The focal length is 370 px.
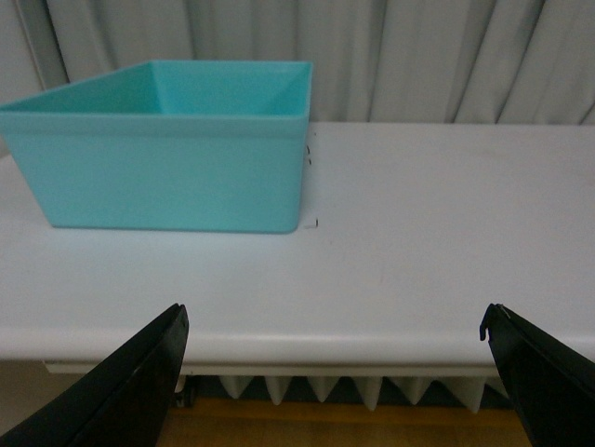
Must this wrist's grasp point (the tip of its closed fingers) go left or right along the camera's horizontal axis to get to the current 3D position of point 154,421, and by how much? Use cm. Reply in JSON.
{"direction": "left", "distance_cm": 4.1}

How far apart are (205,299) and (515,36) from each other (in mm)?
596

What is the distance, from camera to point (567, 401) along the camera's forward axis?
73mm

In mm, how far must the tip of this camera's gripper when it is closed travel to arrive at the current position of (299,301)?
191

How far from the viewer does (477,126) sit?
64.8 cm

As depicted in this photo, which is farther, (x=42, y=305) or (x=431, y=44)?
(x=431, y=44)

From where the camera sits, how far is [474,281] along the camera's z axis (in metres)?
0.313

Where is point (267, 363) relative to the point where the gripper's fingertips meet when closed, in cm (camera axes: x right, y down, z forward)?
(-3.0, 7.4, 16.1)

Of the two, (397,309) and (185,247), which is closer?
(397,309)

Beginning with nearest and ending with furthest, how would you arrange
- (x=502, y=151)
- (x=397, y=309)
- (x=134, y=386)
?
(x=134, y=386) → (x=397, y=309) → (x=502, y=151)

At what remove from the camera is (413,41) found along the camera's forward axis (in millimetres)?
558

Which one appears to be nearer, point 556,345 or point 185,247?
point 556,345

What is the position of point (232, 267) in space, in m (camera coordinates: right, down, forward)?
(-0.055, 0.033, 0.321)

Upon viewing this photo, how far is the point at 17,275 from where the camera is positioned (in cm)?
31.3

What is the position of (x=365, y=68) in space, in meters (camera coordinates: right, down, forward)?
(0.109, -0.253, 0.585)

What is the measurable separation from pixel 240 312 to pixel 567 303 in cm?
26.1

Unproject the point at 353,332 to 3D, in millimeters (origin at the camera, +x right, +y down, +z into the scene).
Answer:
(40, 74, 265)

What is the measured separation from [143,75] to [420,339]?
1.625 feet

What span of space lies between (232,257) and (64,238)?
0.553ft

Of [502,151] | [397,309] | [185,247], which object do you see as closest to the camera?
[397,309]

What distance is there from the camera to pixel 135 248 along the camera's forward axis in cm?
34.3

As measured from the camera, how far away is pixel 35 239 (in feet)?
1.162

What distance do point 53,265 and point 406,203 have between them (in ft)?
1.190

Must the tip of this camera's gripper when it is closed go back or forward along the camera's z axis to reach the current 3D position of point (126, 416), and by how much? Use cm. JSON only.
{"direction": "back", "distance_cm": 3.0}

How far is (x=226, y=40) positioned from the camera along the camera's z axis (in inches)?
22.70

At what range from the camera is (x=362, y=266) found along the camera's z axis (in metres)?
0.326

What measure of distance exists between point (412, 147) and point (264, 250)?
340 mm
